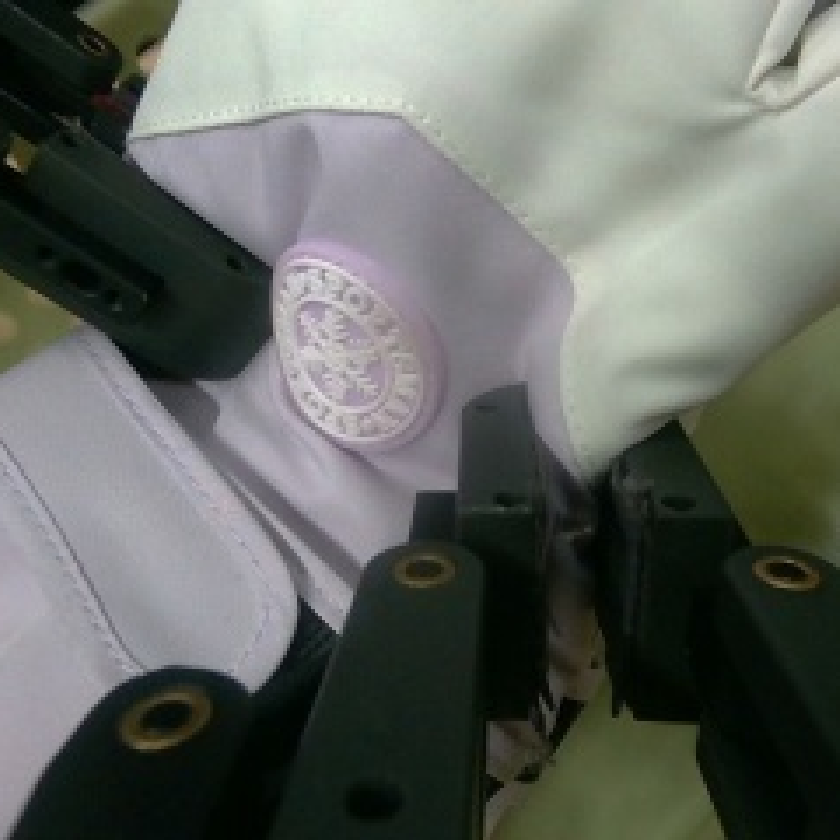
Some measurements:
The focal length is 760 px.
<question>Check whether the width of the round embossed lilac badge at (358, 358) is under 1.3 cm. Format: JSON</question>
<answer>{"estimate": false}</answer>
